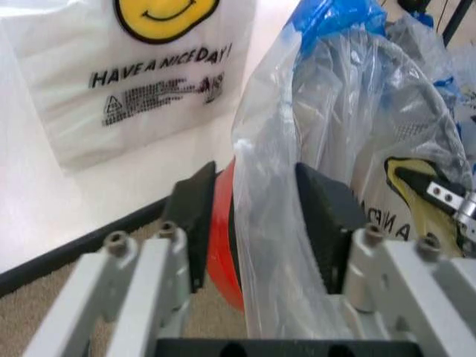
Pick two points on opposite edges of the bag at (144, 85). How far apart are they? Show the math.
True span ~ 31.2 cm
Edge pixels: (27, 85), (240, 85)
Span in the image = 240 - 27 = 213 px
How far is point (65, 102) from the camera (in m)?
0.279
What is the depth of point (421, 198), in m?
0.257
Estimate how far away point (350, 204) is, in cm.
10.2
